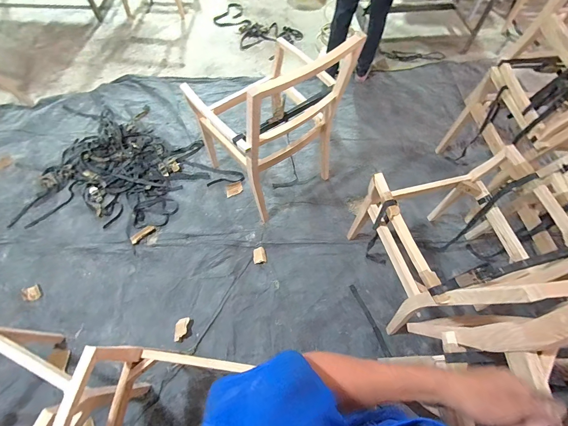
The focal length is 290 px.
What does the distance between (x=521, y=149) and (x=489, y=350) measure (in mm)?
977

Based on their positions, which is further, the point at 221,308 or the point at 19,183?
the point at 19,183

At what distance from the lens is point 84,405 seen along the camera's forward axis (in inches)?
34.02

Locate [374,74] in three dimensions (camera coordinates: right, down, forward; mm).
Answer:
(676, -1039, 2182)

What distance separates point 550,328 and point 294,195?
1.330 m

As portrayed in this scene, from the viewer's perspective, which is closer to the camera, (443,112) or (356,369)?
(356,369)

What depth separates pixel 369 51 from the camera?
200.4cm

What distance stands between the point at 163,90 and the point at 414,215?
189.5 centimetres

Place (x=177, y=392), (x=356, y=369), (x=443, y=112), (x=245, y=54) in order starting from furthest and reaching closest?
(x=245, y=54) → (x=443, y=112) → (x=177, y=392) → (x=356, y=369)

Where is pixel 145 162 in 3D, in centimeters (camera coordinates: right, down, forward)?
(-85.0, -31.3, 178.7)

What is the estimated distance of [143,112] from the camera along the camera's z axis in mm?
2015

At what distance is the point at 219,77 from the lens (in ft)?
7.223

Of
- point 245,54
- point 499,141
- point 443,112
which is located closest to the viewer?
point 499,141

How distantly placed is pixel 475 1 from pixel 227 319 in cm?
273.8

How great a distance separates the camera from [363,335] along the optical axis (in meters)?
1.365

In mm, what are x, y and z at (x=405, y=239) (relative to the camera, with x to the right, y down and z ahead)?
(394, 84, 943)

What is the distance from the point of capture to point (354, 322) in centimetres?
137.8

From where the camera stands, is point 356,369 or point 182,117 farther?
point 182,117

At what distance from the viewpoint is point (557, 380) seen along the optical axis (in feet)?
3.158

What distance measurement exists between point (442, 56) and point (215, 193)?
2.024 metres

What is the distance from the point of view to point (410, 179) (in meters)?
1.836

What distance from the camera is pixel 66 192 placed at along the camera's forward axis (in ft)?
5.544

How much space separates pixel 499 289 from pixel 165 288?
1.356m
